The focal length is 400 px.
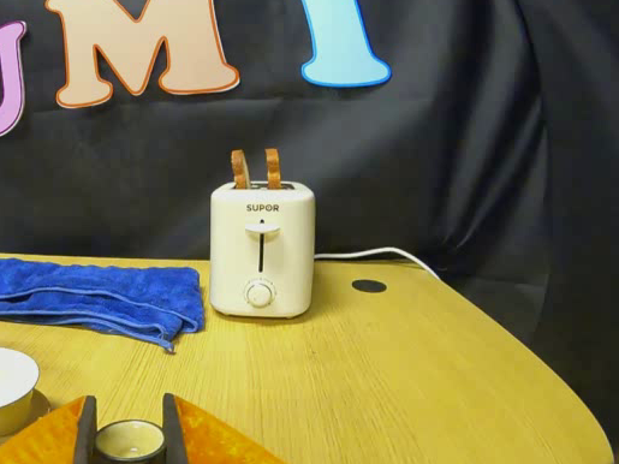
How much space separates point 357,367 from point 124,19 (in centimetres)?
82.4

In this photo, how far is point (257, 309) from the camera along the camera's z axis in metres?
0.455

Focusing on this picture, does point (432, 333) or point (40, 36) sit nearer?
point (432, 333)

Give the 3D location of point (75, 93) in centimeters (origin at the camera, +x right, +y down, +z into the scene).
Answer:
(-46.9, -35.2, 66.1)

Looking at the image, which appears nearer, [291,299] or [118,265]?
[291,299]

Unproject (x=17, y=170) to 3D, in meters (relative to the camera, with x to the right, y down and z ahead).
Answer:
(-0.657, -0.175, 0.686)

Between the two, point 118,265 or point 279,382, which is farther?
point 118,265

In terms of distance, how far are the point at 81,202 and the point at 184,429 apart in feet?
2.546

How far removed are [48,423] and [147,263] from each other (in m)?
0.662

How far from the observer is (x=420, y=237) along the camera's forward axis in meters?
0.717

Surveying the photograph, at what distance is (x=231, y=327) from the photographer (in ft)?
1.436

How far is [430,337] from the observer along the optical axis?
43.5 centimetres

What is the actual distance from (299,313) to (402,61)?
53.9 cm

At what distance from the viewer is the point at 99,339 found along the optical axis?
36.6cm

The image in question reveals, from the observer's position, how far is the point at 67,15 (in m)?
0.613

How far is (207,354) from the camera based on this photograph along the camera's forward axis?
373 millimetres

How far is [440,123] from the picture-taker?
665mm

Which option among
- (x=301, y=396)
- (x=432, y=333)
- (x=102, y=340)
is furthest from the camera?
(x=432, y=333)

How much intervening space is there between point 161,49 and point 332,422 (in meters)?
0.772

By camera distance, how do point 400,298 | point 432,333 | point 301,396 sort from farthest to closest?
1. point 400,298
2. point 432,333
3. point 301,396

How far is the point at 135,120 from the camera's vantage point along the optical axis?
696 millimetres

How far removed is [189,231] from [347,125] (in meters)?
0.399

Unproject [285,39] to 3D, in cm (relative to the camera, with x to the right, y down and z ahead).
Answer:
(-0.7, -42.6, 68.5)
